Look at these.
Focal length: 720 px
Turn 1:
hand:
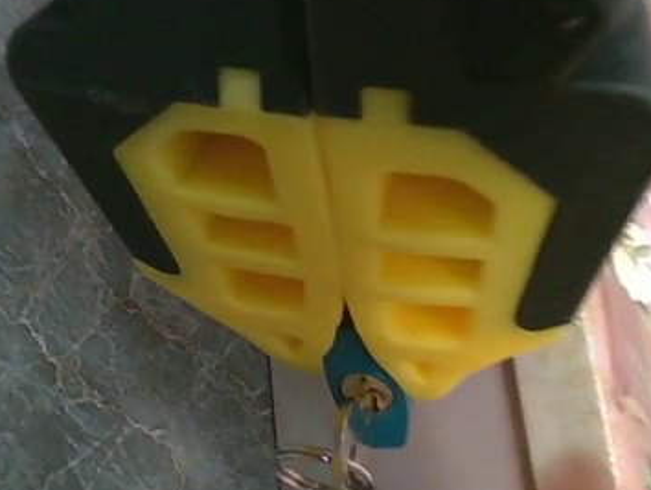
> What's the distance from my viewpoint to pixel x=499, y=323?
about 77 mm
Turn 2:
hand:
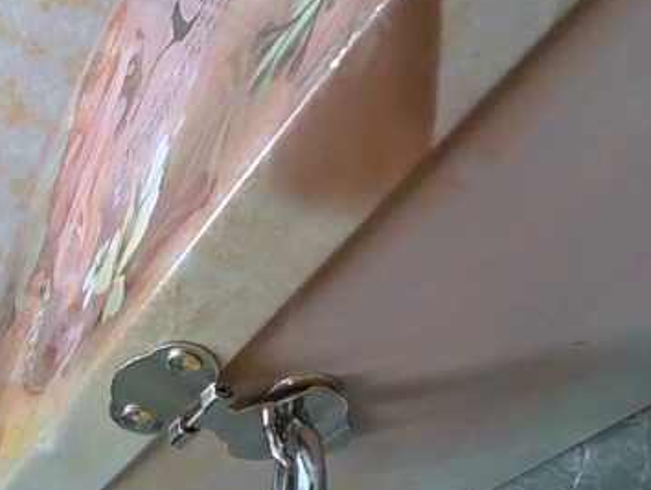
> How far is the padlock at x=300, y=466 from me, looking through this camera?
about 100 mm
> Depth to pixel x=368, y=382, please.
about 108 mm
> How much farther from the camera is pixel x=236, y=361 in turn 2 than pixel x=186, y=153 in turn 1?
34 mm
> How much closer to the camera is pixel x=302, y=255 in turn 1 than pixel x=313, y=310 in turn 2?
20 mm
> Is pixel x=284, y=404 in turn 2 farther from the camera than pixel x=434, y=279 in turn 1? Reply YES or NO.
YES
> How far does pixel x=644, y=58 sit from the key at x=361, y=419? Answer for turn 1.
about 75 mm
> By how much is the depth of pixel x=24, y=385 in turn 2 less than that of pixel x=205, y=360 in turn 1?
26 mm
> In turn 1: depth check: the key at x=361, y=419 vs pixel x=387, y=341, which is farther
the key at x=361, y=419
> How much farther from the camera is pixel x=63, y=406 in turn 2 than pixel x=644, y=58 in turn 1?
61 mm
